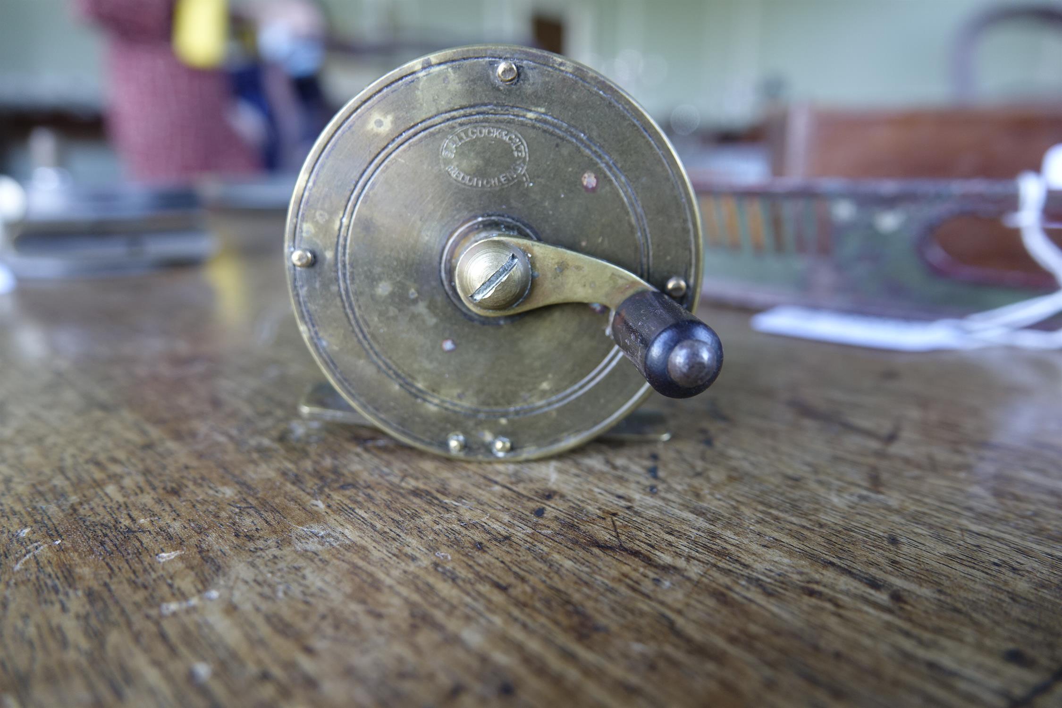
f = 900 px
Which of the reel handle knob located at <667, 344> and the spot at <660, 200> is at the greater distance from the camera? Use a full sentence.
Of the reel handle knob located at <667, 344> and the spot at <660, 200>, the one sitting further away is the spot at <660, 200>.
Could you estimate how far the reel spool is from the camera in centimeters? Round it. Use a full sentence.
The camera is separated from the reel spool by 14 centimeters.
Find the distance between the spot at <678, 271> and the camera. Report lengths in centimeters. Round it. Use a full sentence.
From the lens, the spot at <678, 271> is about 16 centimeters away.
Calculate the distance from the spot at <678, 271> to the reel handle knob located at <667, 344>. Report lengths in centimeters. Round it. Use a full sentence.
The straight-line distance between the spot at <678, 271> and the reel handle knob located at <667, 344> is 3 centimeters.
does the spot at <477, 139> sit further than 30 centimeters away from the lens
nope
Along the viewing direction, how far away is the spot at <611, 159> in centimeters? Round it. Use a full sentence.
The z-distance from the camera to the spot at <611, 159> is 15 centimeters.
